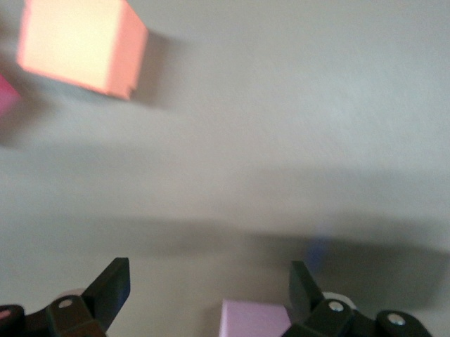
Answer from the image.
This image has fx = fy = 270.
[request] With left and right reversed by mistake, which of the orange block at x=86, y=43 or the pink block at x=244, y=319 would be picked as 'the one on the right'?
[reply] The orange block
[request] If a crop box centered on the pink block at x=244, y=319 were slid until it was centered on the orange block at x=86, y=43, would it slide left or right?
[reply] Left
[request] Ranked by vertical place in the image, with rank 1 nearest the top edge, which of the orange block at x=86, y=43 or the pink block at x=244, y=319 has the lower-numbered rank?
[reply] The orange block
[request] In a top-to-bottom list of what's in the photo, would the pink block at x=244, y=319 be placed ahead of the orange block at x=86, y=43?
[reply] No
